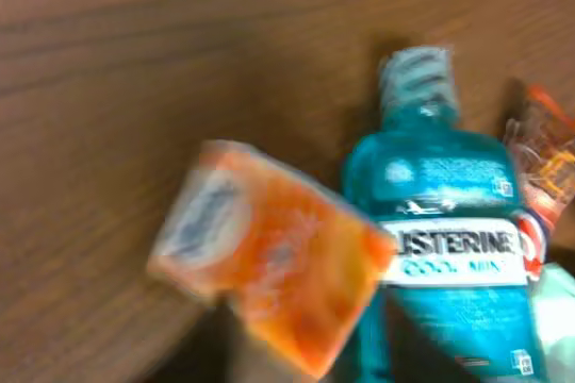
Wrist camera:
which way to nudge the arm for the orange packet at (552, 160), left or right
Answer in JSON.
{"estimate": "right"}
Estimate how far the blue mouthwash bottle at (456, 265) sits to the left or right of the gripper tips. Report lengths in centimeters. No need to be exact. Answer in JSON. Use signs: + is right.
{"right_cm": 6}
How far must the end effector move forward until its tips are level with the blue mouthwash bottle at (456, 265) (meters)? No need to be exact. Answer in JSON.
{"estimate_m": 0.03}
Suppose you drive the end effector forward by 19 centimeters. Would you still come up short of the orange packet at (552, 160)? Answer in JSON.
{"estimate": false}
